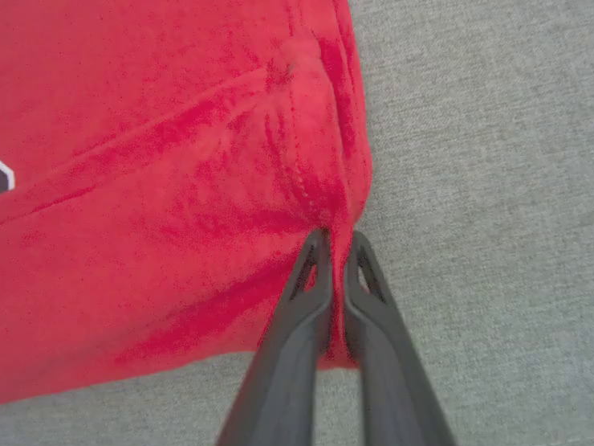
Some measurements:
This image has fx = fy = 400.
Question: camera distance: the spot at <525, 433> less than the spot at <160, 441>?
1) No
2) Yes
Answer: 2

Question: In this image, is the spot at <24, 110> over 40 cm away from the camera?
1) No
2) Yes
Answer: 1

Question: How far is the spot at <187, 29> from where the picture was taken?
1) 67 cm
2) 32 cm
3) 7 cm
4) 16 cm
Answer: 4

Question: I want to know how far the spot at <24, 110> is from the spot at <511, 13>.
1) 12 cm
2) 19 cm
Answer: 2

